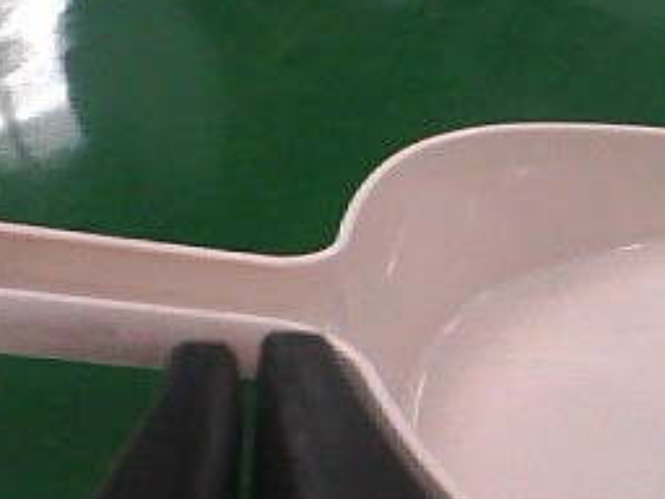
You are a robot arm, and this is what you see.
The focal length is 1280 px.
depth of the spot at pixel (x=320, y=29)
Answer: It's roughly 58.2 centimeters from the lens.
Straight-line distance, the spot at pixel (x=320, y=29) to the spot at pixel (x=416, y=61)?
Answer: approx 5.9 centimeters
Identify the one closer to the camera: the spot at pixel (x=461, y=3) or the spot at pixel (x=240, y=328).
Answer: The spot at pixel (x=240, y=328) is closer.
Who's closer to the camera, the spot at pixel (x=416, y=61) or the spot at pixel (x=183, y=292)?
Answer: The spot at pixel (x=183, y=292) is closer to the camera.
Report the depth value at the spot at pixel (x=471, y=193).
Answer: I'd estimate 37.5 centimeters.
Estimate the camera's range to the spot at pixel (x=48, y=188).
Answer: It's roughly 47.1 centimeters from the lens.
